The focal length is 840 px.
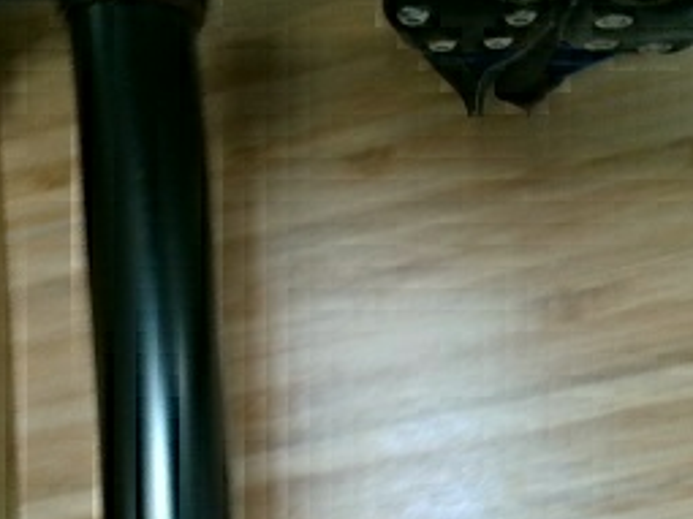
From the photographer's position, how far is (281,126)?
20.1 centimetres

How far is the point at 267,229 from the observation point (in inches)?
7.83

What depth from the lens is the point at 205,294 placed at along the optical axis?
0.140 metres

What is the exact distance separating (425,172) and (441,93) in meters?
0.019

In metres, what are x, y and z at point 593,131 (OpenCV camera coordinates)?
(0.057, -0.030, 0.196)

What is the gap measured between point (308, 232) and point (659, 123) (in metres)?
0.085

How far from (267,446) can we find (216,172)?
2.60 inches

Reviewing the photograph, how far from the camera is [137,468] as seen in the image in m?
0.133

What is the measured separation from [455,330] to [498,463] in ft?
0.103

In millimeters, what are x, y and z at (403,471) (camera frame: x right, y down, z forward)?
(13, 49, 193)

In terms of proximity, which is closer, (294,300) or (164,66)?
(164,66)

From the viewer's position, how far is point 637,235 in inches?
7.62

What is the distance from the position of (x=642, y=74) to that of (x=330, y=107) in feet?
0.240

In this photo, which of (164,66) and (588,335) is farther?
(588,335)

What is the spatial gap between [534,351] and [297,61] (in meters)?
0.089

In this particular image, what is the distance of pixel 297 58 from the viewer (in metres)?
0.202

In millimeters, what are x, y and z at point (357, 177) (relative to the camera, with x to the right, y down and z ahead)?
(3, -19, 198)

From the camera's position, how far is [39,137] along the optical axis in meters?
0.202

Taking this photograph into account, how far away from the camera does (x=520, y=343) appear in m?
0.193

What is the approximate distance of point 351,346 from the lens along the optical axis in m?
0.195
